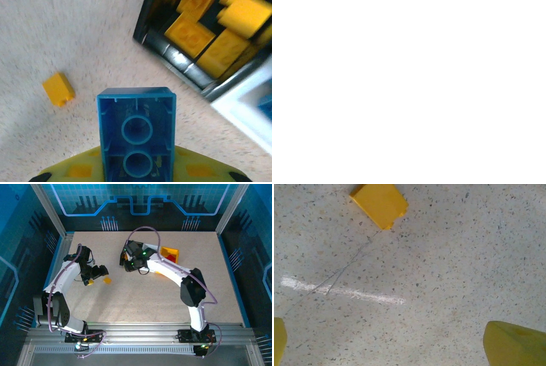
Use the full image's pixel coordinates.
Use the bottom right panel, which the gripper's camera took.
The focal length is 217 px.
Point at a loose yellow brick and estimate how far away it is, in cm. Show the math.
Position in the image: (379, 199)
Endpoints: (366, 214), (395, 186)
Size in pixels = sqrt((395 - 366)^2 + (214 - 186)^2) = 40 px
Physical size: about 3.1 cm
Distance from the camera = focal length * physical size / size in pixels = 217 * 3.1 / 40 = 16.8 cm
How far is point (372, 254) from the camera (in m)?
0.204
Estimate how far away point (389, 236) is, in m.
0.203
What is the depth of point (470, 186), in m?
0.212
